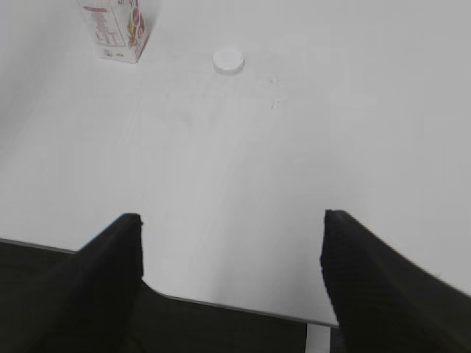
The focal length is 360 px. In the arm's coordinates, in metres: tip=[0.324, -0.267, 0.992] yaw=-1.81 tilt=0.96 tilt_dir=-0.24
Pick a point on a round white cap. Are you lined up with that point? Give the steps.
Round white cap: pixel (228, 59)
Going straight down, the gripper lands at: (228, 328)
Offset right in the image ≈ 0.002 m
Offset up in the image ≈ 0.316 m
Image right, in the arm's axes = (cos(yaw), sin(yaw)) = (cos(-1.81), sin(-1.81)) = (-0.237, -0.972)
Image up, in the arm's axes = (-sin(yaw), cos(yaw)) = (0.972, -0.237)
Move = offset right · image right + offset up · image up = 0.002 · (-0.237, -0.972) + 0.316 · (0.972, -0.237) = (0.307, -0.077) m
Goal = tip + move = (0.324, -0.267) + (0.307, -0.077) = (0.631, -0.344) m
Length of the move = √(0.307² + (-0.077)²) = 0.317 m
Lined up (within 0.02 m)? 0.317 ≥ 0.02, so no
